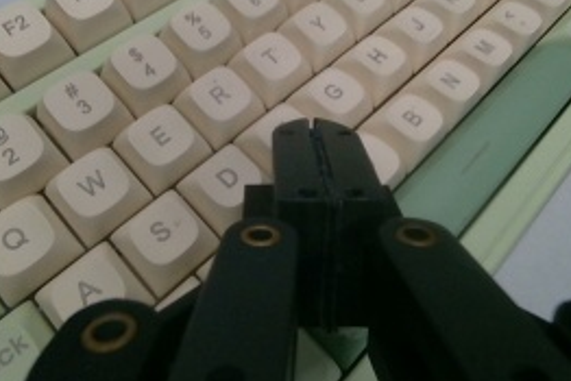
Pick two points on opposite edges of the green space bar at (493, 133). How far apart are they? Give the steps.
True size ≈ 1.8 cm
Opposite edges: (470, 112), (519, 158)
Size in the image = √((519 - 470)² + (158 - 112)²) = 67 px
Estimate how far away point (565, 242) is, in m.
0.140
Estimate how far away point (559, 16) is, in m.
0.156
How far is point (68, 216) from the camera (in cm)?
10.3
